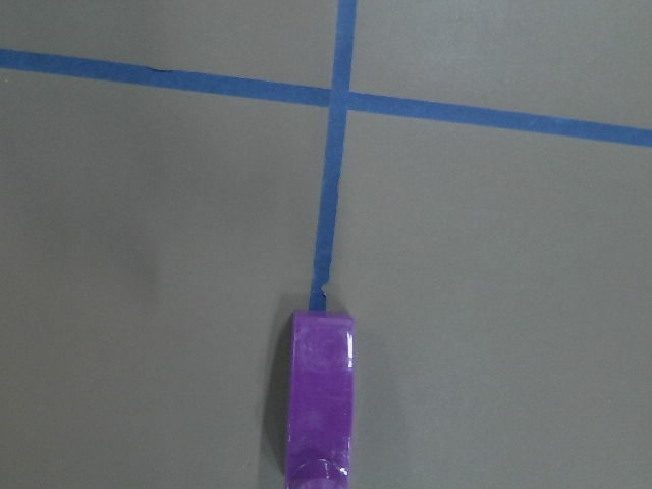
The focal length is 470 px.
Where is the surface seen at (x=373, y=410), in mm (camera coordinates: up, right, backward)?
(-92, 26, -267)

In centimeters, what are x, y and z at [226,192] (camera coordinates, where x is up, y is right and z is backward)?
(3.0, -5.4, -25.6)

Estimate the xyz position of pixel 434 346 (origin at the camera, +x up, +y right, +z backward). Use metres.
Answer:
(-0.057, 0.061, -0.269)

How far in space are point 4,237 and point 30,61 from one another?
93mm

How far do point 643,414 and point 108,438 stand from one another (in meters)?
0.307

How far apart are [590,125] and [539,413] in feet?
0.551

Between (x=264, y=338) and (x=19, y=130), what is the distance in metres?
0.168

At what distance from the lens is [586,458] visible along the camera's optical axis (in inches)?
10.95

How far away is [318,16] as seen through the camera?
25.5 centimetres

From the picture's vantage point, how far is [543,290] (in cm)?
27.2

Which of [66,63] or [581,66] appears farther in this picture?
[581,66]

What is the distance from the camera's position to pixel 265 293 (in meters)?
0.260

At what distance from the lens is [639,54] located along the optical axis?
27.0 cm

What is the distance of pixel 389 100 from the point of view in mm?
261

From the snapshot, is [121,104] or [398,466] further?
[398,466]

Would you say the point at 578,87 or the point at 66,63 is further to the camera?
the point at 578,87

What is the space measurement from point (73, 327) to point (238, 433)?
10.5cm

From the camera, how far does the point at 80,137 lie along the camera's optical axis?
0.815ft

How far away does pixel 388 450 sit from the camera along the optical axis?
26.9 centimetres

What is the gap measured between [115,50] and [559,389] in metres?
0.310

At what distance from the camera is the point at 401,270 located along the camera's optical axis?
0.266m
